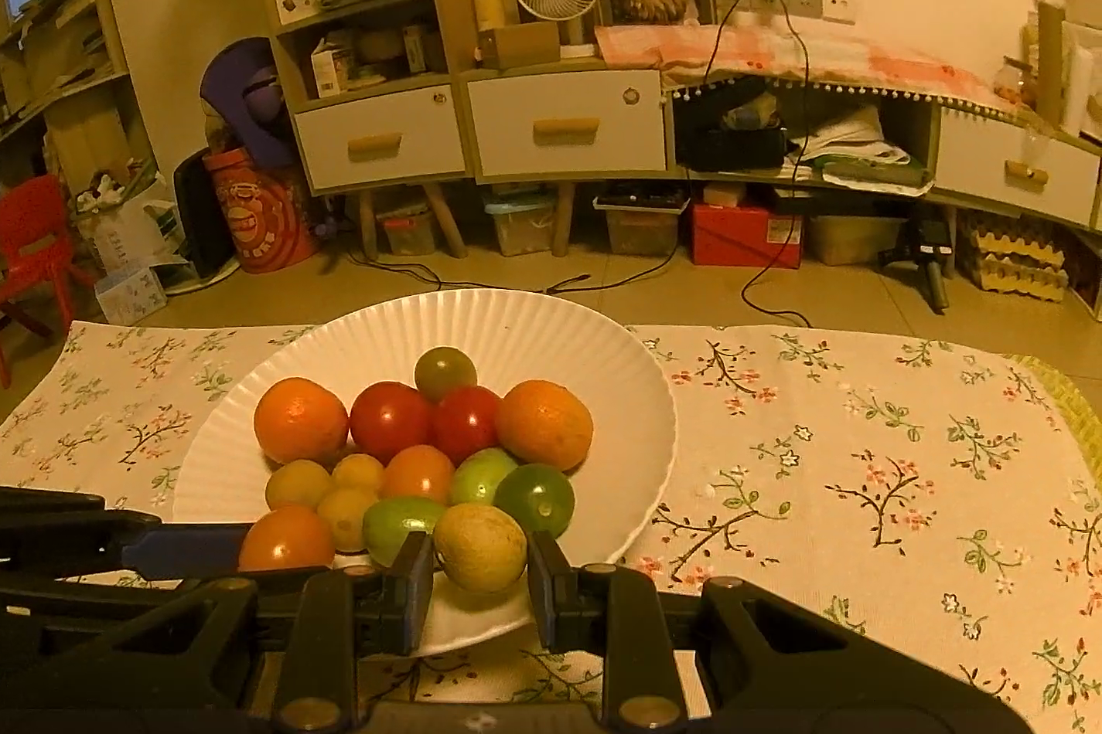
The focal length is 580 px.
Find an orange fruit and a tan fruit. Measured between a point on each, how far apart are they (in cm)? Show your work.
Orange fruit: at (545, 422), depth ≈ 20.2 cm
Tan fruit: at (300, 481), depth ≈ 21.5 cm
Gap in the image plane ≈ 9.5 cm
Depth gap = 21.5 − 20.2 = 1.3 cm
Distance = √(gap in the image plane² + depth gap²) = √(9.5² + 1.3²) = 9.6 cm
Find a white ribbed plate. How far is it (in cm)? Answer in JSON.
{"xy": [515, 335], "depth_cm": 28.3}
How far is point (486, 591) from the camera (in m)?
0.14
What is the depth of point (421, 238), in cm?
124.5
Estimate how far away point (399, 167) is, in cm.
109.4
